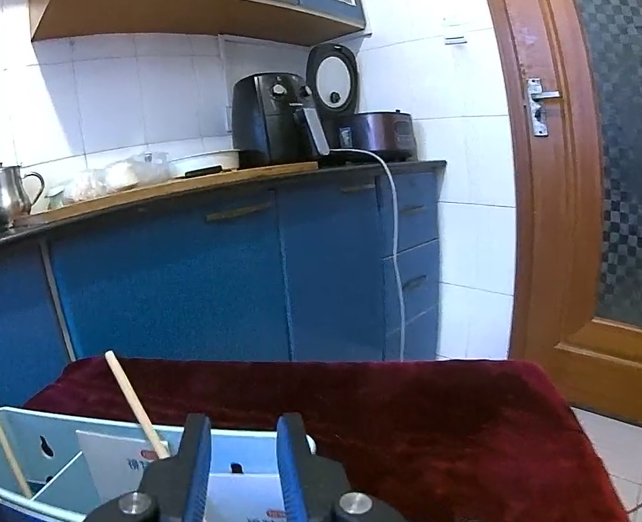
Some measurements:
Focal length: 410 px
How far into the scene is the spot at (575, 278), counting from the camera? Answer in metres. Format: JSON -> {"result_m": 1.127}
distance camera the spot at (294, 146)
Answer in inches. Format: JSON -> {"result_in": 43.9}
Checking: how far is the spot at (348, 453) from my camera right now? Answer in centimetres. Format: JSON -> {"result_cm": 29.5}
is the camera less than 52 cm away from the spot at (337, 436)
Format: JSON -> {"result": true}
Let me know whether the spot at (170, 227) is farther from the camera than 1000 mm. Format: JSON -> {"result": false}
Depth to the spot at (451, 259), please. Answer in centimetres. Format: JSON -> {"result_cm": 144.8}
